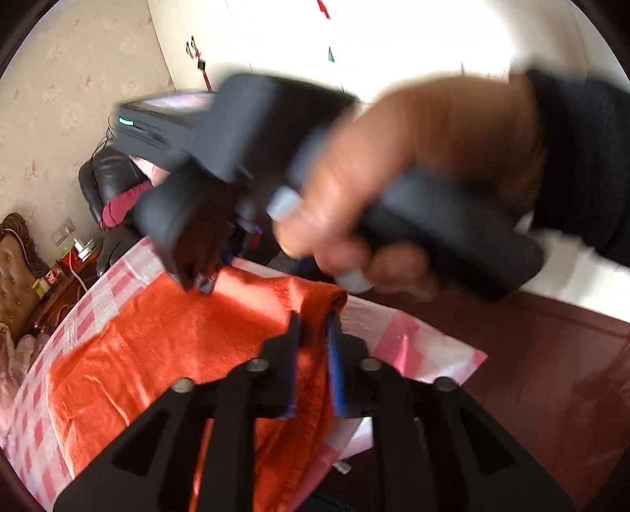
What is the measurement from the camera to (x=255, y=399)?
0.213 feet

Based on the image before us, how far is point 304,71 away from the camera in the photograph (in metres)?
0.69

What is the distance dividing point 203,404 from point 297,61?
0.98 metres

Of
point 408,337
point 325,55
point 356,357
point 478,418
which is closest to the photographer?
point 478,418

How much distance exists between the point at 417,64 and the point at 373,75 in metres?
0.15

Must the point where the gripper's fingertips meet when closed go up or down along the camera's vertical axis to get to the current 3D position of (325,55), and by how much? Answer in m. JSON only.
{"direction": "up", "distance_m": 0.711}

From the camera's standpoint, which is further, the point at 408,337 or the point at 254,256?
the point at 254,256

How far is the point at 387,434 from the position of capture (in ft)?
0.16

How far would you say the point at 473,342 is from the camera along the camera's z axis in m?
0.61

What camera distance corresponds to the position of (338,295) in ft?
0.42

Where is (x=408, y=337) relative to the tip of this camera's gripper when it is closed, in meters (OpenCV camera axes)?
(0.069, 0.022, 0.033)

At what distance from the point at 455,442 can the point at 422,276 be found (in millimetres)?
72

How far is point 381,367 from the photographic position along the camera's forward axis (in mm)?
78

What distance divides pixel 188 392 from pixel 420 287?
4.11 inches

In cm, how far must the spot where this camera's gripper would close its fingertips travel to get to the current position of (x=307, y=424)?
5.5

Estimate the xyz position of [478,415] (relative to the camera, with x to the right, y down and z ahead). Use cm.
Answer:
(5.0, 4.7, 5.0)

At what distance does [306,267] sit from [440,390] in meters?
0.88

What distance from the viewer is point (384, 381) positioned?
69mm

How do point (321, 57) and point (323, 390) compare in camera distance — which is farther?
point (321, 57)

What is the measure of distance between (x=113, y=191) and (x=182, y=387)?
127.5 centimetres

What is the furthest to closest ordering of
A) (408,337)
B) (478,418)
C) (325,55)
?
(325,55), (408,337), (478,418)

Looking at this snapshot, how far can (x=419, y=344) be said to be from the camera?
0.17m

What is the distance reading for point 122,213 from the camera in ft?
2.55

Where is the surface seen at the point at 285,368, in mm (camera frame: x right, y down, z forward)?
(-10, 38, 80)

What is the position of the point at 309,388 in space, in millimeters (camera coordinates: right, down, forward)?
(-3, 59, 103)

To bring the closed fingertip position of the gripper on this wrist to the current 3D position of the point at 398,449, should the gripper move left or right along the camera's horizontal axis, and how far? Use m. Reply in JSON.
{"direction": "right", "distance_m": 0.020}

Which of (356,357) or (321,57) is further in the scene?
(321,57)
